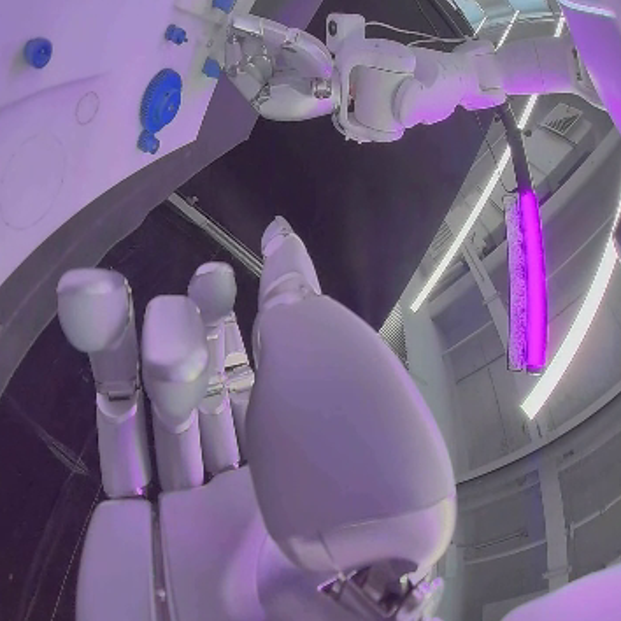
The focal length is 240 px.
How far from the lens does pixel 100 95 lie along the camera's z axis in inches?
4.44

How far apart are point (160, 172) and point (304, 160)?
0.879 metres

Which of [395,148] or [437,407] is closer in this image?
[395,148]

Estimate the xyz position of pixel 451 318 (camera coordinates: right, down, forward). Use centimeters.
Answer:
(196.8, 7.3, 300.8)

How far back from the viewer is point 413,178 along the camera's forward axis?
3.950 feet

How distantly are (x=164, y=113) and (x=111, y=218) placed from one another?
135 mm

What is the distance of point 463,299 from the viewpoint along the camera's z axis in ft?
9.810

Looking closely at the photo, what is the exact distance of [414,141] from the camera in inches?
43.92

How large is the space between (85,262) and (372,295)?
144.2cm

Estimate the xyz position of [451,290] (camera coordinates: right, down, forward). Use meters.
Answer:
(1.977, -0.235, 3.020)

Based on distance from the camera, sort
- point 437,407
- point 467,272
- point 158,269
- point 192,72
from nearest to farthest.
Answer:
point 192,72, point 158,269, point 437,407, point 467,272

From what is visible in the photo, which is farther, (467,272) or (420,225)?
(467,272)

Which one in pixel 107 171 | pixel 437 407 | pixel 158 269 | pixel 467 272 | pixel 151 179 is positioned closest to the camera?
pixel 107 171

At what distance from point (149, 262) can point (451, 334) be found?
10.931ft

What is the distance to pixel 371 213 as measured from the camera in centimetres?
124.9

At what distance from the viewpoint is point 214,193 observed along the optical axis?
3.341 ft

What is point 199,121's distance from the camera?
1.087ft

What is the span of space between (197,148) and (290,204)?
0.772m

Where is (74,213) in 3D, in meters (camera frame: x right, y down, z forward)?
(-0.232, -0.083, 0.153)

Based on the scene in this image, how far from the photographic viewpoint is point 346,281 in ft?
4.585

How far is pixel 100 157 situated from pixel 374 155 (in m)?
1.215

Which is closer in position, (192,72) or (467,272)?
(192,72)

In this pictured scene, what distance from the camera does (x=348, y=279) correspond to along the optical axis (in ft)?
4.571
